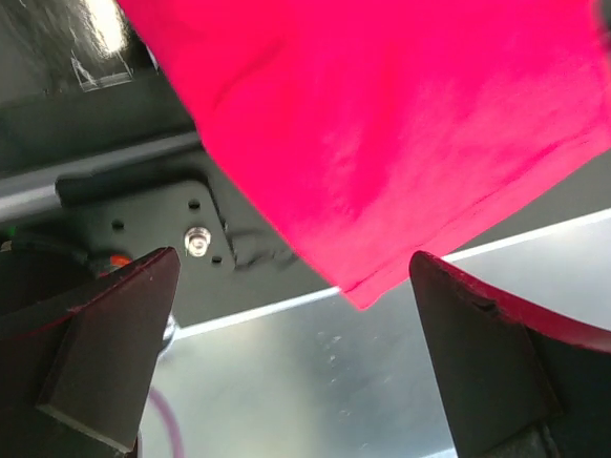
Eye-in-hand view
Given the gripper's current pointing direction, how far ahead of the fingertips is the red fabric at 388,100?

approximately 9.3 cm

Before grasping the red fabric at 388,100, does the gripper need to go left?

no

